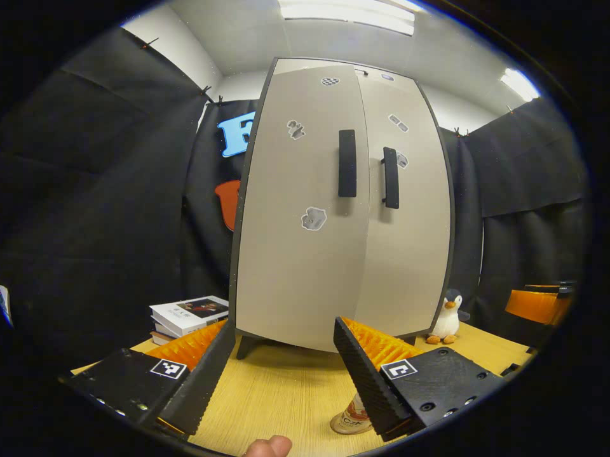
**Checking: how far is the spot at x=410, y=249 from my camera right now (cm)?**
37.5 cm

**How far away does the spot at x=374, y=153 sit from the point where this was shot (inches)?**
14.1 in

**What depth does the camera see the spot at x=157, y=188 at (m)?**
0.676 m

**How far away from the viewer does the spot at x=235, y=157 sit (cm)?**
85.7 cm

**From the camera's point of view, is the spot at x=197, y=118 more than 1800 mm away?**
No

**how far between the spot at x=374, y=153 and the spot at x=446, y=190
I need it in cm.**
22.5 cm

